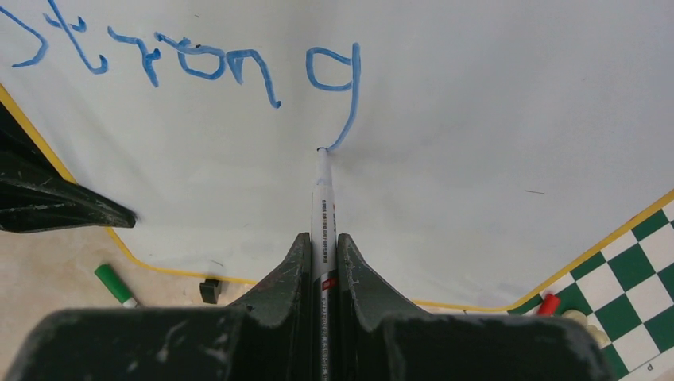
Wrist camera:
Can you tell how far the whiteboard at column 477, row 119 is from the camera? 15.5 cm
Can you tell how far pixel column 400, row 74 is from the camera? 14.1 cm
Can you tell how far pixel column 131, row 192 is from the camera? 22.3 cm
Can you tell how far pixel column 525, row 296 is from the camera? 29.1 cm
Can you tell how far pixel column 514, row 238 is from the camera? 22.5 cm
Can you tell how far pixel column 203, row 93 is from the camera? 15.7 cm
